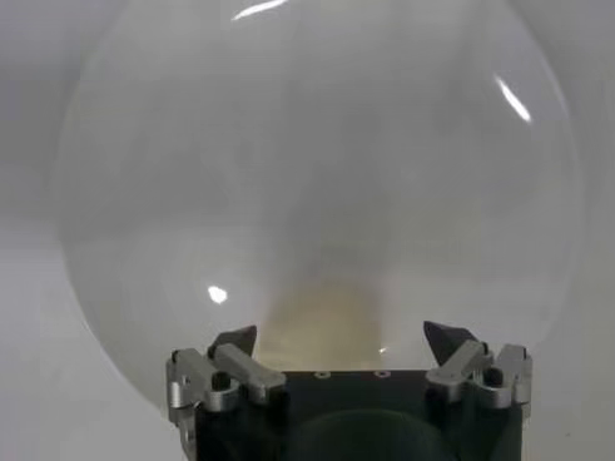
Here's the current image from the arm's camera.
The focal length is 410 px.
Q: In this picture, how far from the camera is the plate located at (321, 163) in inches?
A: 10.1
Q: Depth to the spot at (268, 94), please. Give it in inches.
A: 9.8
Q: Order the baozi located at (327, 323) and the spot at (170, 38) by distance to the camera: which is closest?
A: spot at (170, 38)
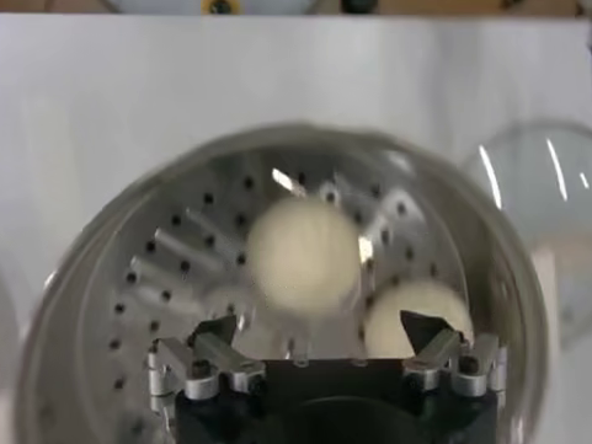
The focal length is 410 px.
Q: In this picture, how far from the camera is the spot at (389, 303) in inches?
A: 11.1
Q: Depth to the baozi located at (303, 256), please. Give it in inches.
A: 9.5
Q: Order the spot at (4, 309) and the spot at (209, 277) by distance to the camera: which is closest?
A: spot at (209, 277)
